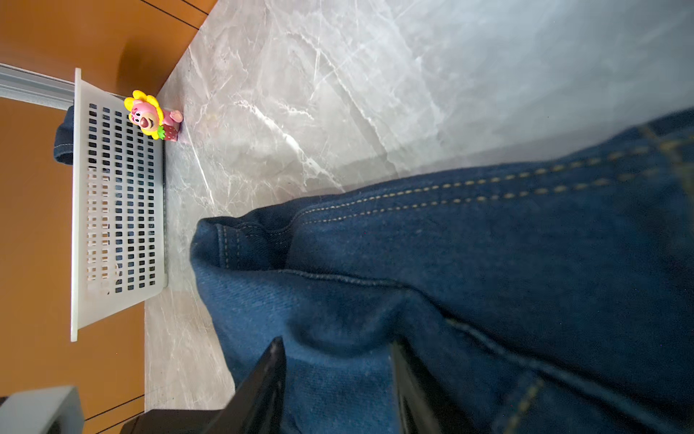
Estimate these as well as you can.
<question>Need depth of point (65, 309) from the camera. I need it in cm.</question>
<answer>48.4 cm</answer>
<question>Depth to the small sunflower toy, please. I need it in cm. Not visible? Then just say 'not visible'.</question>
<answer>33.2 cm</answer>
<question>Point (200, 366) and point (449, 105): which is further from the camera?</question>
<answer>point (200, 366)</answer>
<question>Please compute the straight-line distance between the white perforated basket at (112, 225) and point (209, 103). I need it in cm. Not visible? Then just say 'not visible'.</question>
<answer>21.9 cm</answer>
